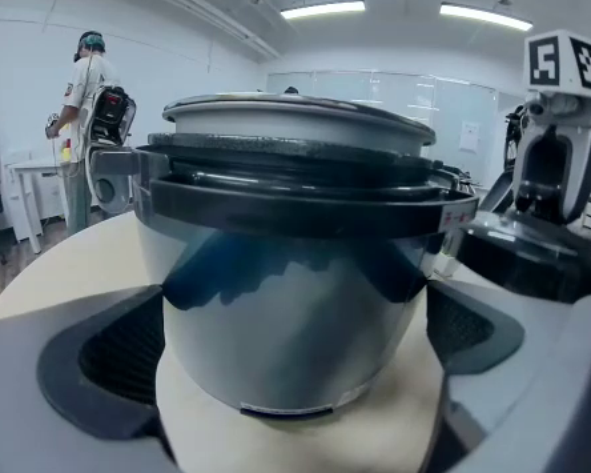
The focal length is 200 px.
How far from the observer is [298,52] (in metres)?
3.137

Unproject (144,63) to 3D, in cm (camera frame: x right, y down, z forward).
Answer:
(-215.0, -220.8, 172.3)

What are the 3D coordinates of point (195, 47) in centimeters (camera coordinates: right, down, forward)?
(-174.1, -297.0, 218.2)

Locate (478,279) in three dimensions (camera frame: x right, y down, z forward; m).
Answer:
(0.384, 0.111, 0.340)

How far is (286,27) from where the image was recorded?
2935 mm

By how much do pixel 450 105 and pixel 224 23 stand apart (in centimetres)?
414.5

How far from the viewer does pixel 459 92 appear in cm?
225.5

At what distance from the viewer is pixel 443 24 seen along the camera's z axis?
1.751m

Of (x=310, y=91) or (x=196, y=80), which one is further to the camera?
(x=310, y=91)

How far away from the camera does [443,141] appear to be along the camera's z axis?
2.743 meters

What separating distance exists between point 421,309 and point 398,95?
13.045ft

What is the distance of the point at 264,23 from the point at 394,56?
2.861m

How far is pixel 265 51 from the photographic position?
9.866 feet

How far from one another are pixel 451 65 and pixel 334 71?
2262 mm

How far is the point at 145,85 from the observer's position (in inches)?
75.52

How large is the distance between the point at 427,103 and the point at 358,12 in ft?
7.640

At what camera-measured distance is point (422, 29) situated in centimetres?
198.4

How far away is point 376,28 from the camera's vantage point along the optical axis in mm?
2321

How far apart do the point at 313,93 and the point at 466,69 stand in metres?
3.029

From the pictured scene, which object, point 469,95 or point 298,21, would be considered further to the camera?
point 298,21

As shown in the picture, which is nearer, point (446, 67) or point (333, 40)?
point (446, 67)
